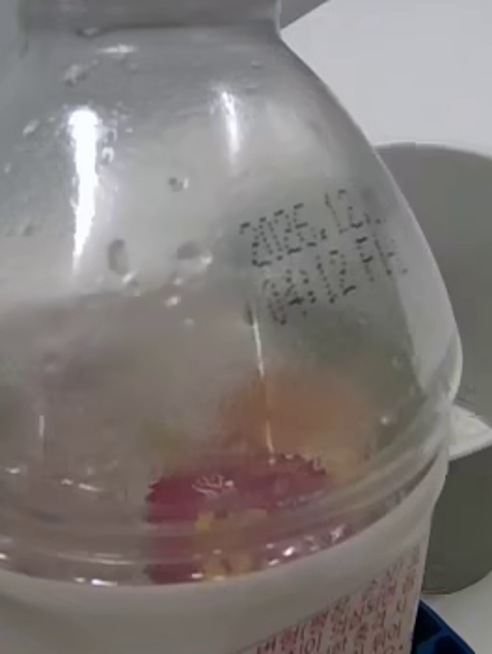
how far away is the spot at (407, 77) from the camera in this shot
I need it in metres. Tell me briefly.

Its depth is about 0.818 meters.

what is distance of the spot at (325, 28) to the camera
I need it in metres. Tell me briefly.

It's about 0.919 meters away.

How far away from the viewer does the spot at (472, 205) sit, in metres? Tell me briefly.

Roughly 0.421 meters from the viewpoint.

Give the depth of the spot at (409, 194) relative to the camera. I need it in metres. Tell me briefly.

That's 0.438 meters.

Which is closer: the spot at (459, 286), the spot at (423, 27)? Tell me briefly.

That's the spot at (459, 286).

